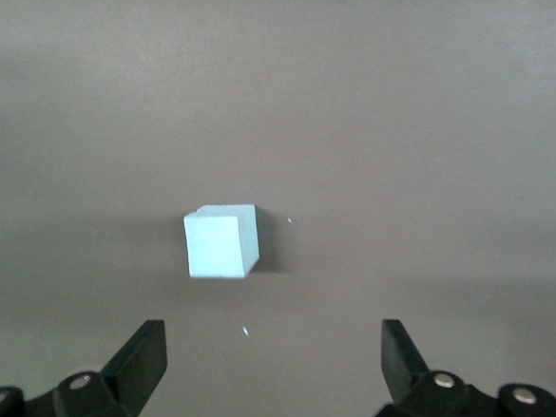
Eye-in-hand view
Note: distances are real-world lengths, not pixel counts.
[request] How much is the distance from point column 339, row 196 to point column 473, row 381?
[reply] 10.3 inches
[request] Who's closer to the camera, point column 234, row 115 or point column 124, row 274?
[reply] point column 234, row 115
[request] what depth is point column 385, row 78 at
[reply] 14.0 inches
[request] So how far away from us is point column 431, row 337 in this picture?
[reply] 16.0 inches
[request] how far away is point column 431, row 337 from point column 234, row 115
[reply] 12.9 inches
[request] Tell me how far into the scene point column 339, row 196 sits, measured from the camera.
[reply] 15.3 inches
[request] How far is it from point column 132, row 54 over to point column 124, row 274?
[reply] 10.1 inches
